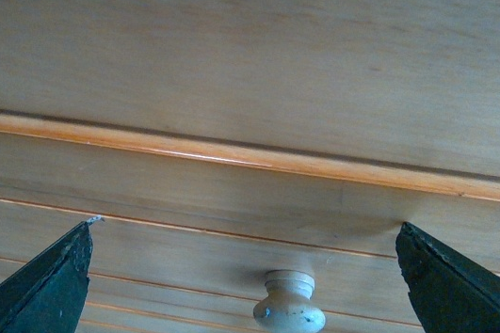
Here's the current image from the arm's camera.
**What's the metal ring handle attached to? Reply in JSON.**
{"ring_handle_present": false, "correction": "The handle is a rounded knob, not a metal ring", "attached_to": "wooden furniture front"}

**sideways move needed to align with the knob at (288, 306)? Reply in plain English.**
It's 2.0 cm to the right.

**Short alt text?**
Gripper facing a wooden furniture front

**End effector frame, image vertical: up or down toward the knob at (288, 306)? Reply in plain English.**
Down, in its own frame.

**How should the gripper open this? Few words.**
Grasp the knob, pull gently straight out.

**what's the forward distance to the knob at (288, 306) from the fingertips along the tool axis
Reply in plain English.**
Something like 0.6 cm.

